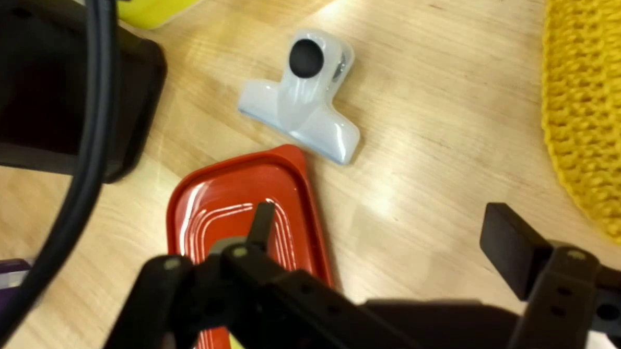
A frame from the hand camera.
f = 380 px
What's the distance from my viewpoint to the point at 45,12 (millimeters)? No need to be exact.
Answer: Looks like 224 mm.
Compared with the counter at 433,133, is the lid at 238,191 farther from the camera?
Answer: yes
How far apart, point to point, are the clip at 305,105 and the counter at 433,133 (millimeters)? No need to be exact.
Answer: They're about 80 mm apart.
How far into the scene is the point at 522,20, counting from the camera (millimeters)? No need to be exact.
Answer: I'd estimate 221 mm.
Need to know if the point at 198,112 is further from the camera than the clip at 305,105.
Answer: yes
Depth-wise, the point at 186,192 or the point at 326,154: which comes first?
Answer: The point at 326,154 is the nearer one.
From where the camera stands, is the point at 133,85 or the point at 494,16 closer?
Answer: The point at 494,16 is in front.
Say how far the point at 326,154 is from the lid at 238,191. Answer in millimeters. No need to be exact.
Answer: roughly 71 mm
